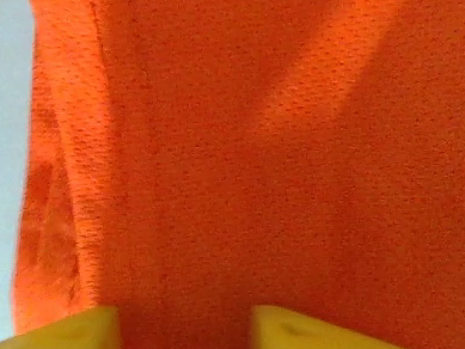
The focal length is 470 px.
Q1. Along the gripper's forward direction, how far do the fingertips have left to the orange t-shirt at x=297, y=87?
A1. ~0.6 in

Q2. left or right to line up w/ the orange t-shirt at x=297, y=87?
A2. right

